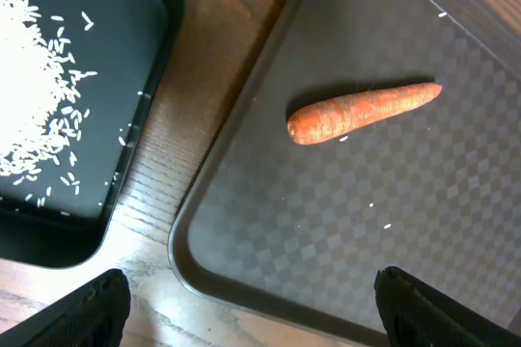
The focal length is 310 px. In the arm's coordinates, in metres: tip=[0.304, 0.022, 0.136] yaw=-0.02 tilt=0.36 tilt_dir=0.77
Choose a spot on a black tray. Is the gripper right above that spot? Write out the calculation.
Black tray: pixel (37, 236)
Where the gripper would land: (199, 181)
Offset right in the picture: about -0.108 m
Offset up in the picture: about -0.031 m
Picture right, in the arm's axes = (cos(yaw), sin(yaw)) = (cos(-0.02), sin(-0.02)) = (1.000, -0.020)
Picture up, in the arm's axes = (-sin(yaw), cos(yaw)) = (0.020, 1.000)
Move = offset right * picture right + offset up * picture up = -0.108 * (1.000, -0.020) + (-0.031) * (0.020, 1.000) = (-0.109, -0.029) m
New position = tip + move = (0.304, 0.022) + (-0.109, -0.029) = (0.195, -0.007) m
Length of the move = sqrt((-0.109)^2 + (-0.029)^2) = 0.113 m
Lined up (within 0.02 m)? 0.113 >= 0.02, so no
